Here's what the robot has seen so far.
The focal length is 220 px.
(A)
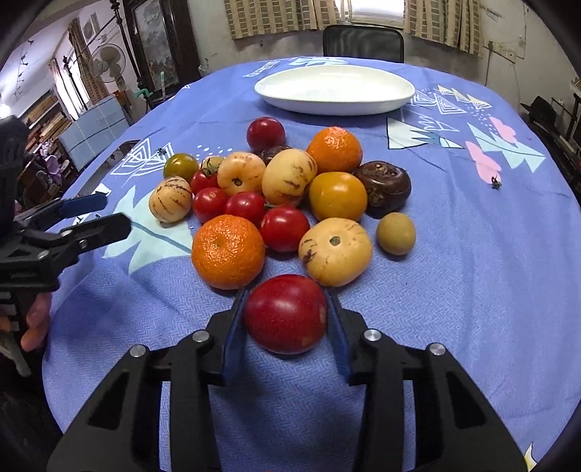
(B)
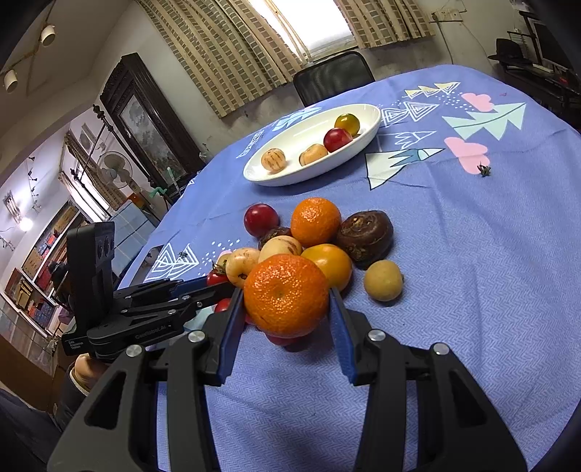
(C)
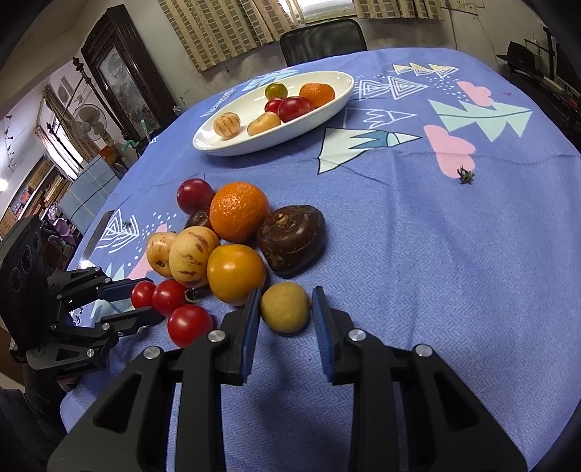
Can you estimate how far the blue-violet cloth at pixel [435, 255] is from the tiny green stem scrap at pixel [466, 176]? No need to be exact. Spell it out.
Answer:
eight centimetres
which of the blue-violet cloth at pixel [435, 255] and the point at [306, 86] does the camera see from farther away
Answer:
the point at [306, 86]
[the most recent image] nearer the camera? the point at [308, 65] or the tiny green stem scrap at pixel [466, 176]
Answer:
the tiny green stem scrap at pixel [466, 176]
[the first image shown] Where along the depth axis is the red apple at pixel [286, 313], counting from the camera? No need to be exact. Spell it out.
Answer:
nine centimetres
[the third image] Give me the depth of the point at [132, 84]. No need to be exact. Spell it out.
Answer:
one hundred seven centimetres
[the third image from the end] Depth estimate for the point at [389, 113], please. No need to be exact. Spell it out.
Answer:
twenty-six centimetres
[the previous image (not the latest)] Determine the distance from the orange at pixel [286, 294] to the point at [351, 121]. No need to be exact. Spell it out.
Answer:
twenty-nine centimetres
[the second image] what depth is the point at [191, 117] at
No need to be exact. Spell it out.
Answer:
one hundred forty-nine centimetres
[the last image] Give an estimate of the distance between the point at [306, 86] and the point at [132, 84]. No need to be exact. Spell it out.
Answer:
one hundred seventy-four centimetres
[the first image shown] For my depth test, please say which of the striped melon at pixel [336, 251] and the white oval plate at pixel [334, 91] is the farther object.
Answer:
the white oval plate
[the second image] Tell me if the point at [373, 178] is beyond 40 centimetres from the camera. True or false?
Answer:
false
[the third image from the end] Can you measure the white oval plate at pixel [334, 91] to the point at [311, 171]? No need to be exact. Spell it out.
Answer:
twenty-seven centimetres
